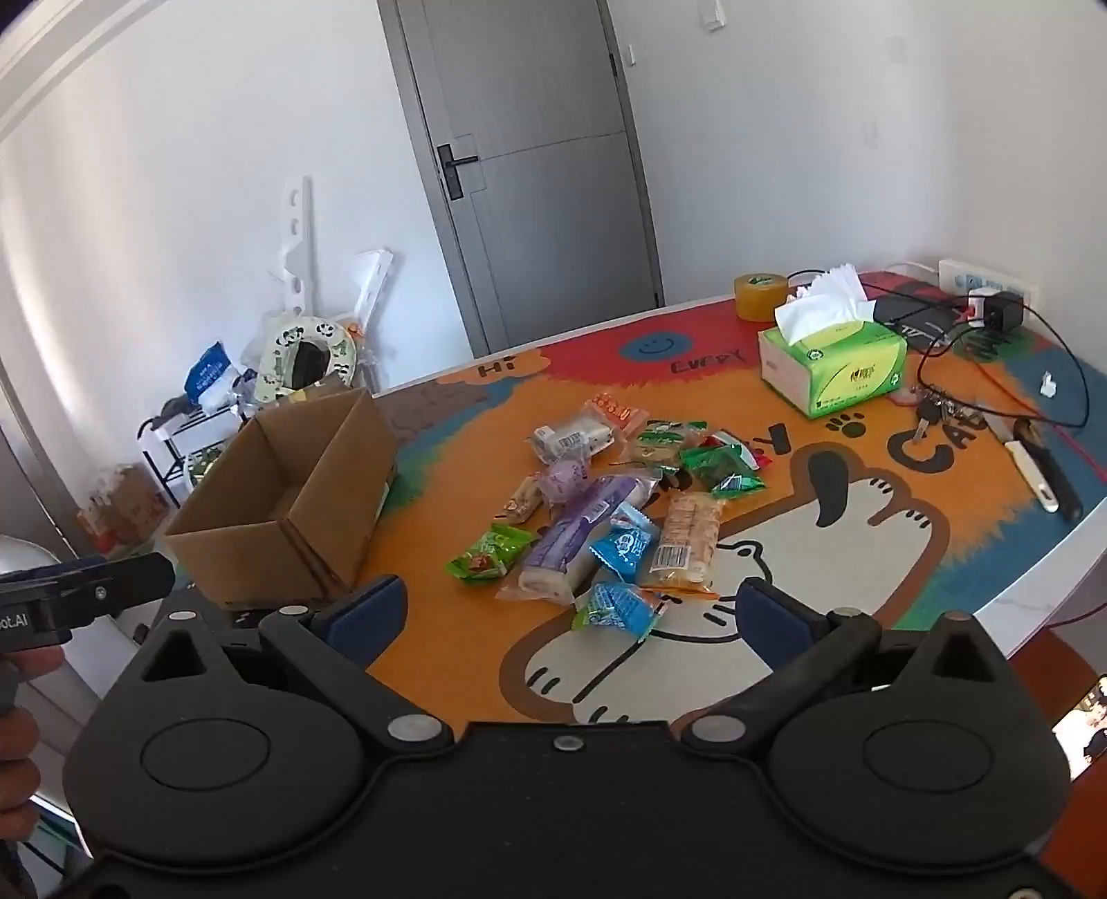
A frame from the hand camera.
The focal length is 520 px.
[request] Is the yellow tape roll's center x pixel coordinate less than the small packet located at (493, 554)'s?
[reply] No.
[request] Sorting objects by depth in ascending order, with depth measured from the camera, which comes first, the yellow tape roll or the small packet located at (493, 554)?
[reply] The small packet.
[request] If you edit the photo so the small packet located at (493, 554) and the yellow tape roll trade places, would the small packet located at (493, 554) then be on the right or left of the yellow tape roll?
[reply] Right.
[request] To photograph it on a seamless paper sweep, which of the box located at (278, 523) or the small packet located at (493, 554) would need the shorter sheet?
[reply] The small packet.
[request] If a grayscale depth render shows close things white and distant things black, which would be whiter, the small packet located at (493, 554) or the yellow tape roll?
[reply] The small packet.
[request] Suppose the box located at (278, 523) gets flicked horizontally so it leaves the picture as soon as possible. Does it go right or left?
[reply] Left.
